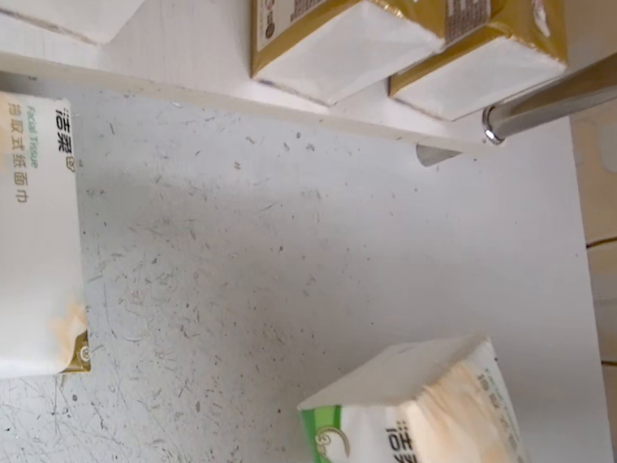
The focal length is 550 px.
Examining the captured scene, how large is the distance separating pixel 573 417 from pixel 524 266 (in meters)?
0.160

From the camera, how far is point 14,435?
0.850ft

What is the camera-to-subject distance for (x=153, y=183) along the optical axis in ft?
1.157

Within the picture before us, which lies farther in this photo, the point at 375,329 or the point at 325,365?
the point at 375,329

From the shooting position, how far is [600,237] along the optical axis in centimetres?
78.9

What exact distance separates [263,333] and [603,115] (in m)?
0.591

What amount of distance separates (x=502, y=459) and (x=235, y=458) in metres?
0.180

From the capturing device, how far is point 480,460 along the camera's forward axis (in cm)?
21.9

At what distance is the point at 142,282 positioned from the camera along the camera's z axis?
33.3cm

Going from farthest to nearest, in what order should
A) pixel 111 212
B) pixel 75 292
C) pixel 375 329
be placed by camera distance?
pixel 375 329 → pixel 111 212 → pixel 75 292

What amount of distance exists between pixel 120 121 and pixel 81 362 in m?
0.162

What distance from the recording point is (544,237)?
2.190 ft

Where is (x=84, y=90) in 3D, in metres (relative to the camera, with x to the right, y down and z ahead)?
(-0.142, -0.084, 0.332)

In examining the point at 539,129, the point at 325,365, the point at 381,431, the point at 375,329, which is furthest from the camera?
the point at 539,129

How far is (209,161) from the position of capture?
38.8 cm

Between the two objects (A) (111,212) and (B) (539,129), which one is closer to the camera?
(A) (111,212)

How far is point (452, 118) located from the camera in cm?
45.9

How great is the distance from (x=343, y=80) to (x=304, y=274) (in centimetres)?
13.8

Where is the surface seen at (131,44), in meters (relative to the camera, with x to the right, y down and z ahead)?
(-0.095, -0.093, 0.288)

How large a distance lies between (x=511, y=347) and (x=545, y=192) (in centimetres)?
18.0

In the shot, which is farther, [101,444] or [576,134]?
[576,134]

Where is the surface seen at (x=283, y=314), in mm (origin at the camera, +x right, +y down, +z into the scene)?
(-21, 58, 405)

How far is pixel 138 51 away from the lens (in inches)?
11.44
